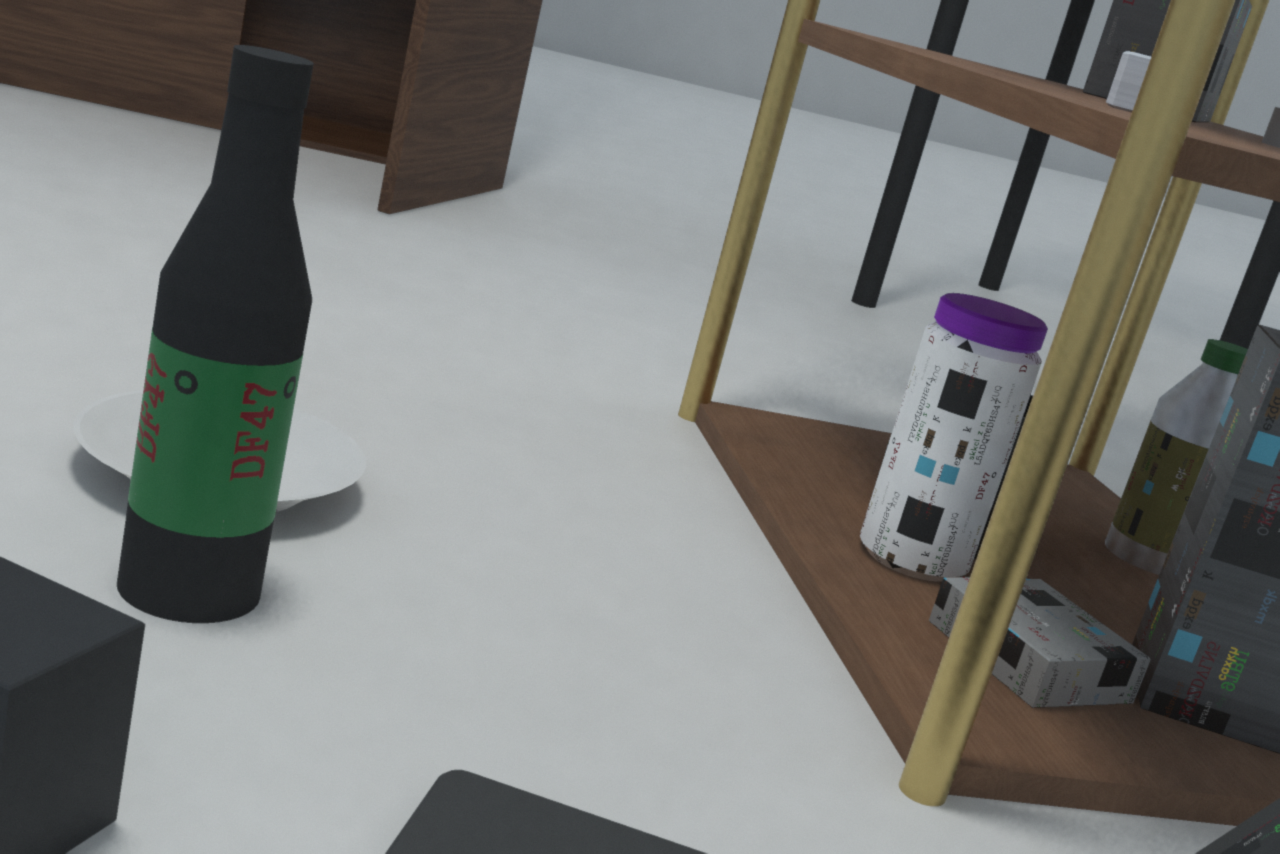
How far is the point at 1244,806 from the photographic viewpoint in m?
0.641

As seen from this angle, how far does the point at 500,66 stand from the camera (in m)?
1.562

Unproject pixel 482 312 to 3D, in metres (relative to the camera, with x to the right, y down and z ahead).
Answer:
(-0.128, -0.093, 1.156)

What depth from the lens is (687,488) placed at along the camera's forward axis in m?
0.885

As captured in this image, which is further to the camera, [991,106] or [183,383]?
[991,106]

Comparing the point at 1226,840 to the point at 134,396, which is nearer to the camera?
the point at 1226,840

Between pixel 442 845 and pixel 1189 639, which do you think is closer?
pixel 442 845

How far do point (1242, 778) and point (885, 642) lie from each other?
173 millimetres

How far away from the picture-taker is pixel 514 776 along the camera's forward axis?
54.1 centimetres

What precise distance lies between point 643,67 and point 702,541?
10.599 ft

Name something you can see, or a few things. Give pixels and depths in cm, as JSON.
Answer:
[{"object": "box", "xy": [1054, 649], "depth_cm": 67.7}, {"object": "jar", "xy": [953, 436], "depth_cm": 76.3}]

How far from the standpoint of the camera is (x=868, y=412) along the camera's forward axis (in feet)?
3.788

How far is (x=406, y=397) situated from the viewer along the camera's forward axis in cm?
91.7

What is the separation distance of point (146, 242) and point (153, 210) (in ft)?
0.358

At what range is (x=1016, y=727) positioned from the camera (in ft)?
2.132

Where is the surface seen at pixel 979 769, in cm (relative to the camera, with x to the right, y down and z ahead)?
(14.5, 14.6, 60.6)

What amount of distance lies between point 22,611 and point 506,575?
30.3cm

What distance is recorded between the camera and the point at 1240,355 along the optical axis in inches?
34.28
